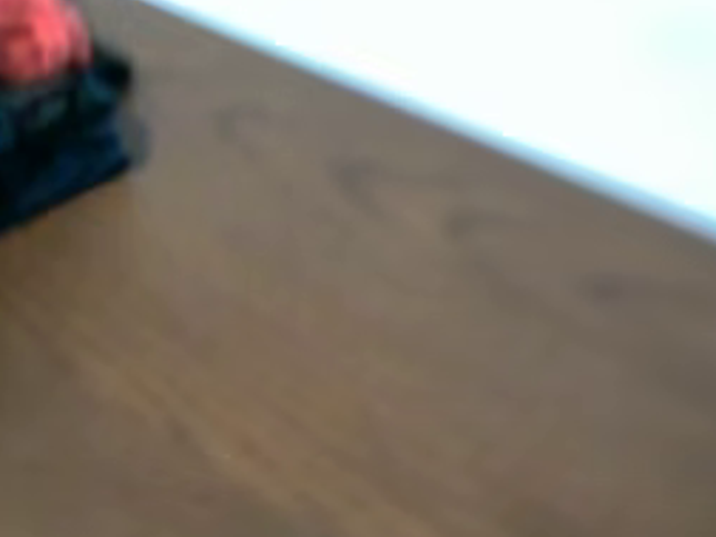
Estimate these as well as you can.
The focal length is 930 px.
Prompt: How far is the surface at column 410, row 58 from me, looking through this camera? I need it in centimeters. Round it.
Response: 71 centimeters

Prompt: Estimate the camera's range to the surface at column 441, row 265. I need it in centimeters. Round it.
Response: 61 centimeters

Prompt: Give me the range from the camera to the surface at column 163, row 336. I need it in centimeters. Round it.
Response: 55 centimeters

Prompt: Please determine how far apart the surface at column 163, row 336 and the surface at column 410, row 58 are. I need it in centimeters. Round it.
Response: 30 centimeters

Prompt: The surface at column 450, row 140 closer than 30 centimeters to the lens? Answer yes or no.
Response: no

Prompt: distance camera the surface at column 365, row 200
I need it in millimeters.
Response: 653 millimeters

